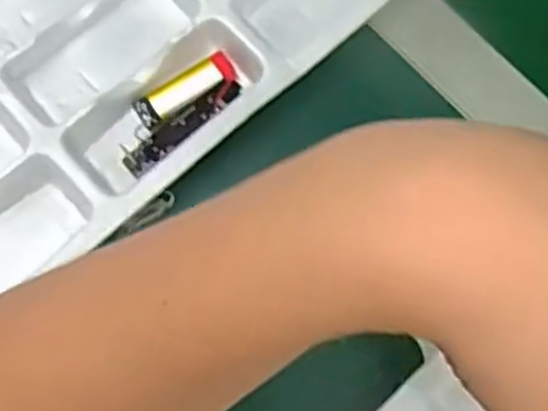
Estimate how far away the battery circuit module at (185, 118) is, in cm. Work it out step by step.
Endpoints: (122, 161), (234, 66)
Real span ≈ 7.5 cm
Span in the image = sqrt((234 - 122)^2 + (161 - 66)^2) = 147 px
Focal length ≈ 820 px
Depth = focal length * real span / span in the image = 820 * 7.5 / 147 = 41.8 cm
